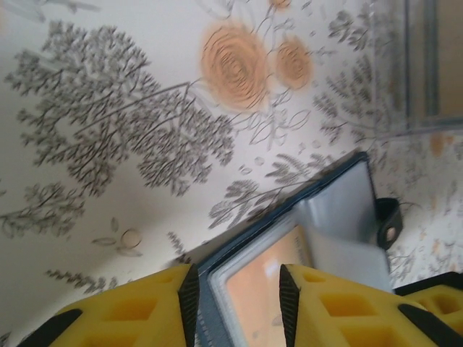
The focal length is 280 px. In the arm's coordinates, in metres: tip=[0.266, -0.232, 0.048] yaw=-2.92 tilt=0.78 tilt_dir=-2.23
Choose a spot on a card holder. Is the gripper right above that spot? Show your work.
Card holder: pixel (372, 218)
Where the gripper would land: (188, 254)
Offset right in the image: about 0.143 m
Offset up in the image: about 0.002 m
Image right, in the arm's axes = (cos(yaw), sin(yaw)) = (cos(-2.92), sin(-2.92)) = (-0.976, -0.220)
Image up, in the arm's axes = (-sin(yaw), cos(yaw)) = (0.220, -0.976)
Move = offset right * image right + offset up * image up = 0.143 * (-0.976, -0.220) + 0.002 * (0.220, -0.976) = (-0.139, -0.033) m
New position = tip + move = (0.266, -0.232) + (-0.139, -0.033) = (0.127, -0.265) m
Length of the move = sqrt((-0.139)^2 + (-0.033)^2) = 0.143 m
Lined up (within 0.02 m)? 0.143 >= 0.02, so no
